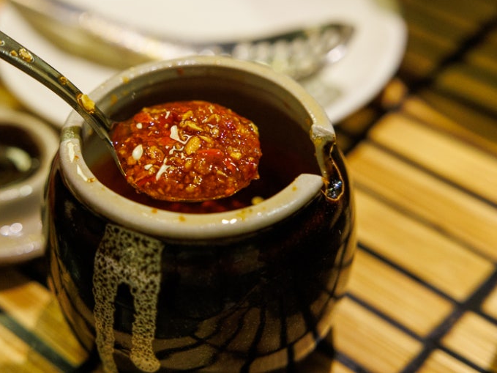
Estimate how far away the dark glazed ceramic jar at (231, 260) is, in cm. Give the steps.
Edges: (198, 56), (198, 372)
Actual span: about 8.3 cm
Span in pixels = 372 - 56 = 316 px
Focal length: about 1280 px
Distance = focal length * actual span / span in pixels = 1280 * 8.3 / 316 = 33.6 cm
